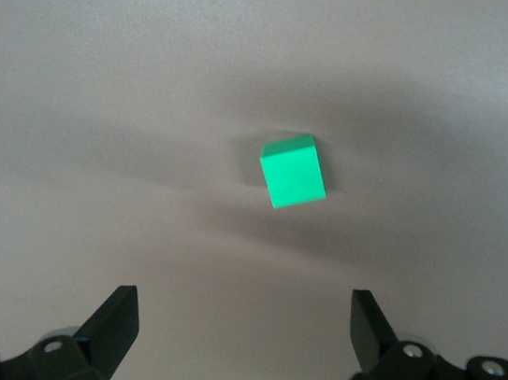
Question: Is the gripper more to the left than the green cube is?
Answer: Yes.

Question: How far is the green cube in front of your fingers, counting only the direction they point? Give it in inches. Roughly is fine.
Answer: 2 inches.

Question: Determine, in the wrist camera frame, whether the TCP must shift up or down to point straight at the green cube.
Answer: Up.

